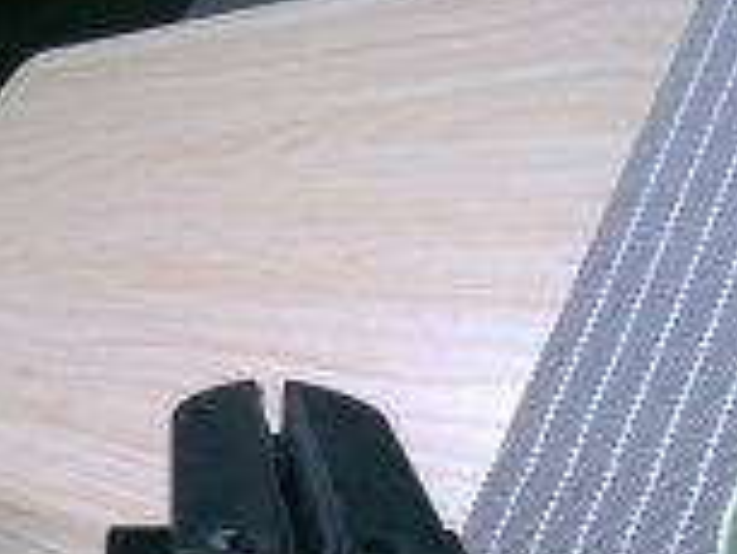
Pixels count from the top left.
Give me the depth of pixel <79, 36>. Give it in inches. about 61.0 inches
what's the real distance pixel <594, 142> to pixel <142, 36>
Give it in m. about 0.369 meters
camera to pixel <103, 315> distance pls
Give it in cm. about 51.5 centimeters
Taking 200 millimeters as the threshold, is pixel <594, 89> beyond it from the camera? yes
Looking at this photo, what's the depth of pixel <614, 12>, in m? about 0.473 meters
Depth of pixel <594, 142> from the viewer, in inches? about 16.8 inches
